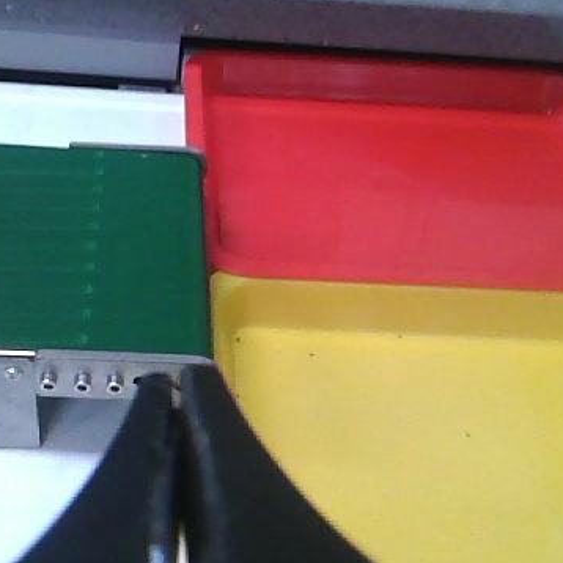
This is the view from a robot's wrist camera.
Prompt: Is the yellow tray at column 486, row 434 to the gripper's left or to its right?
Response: Right.

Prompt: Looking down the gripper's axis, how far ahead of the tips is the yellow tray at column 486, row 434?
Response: Approx. 23.6cm.

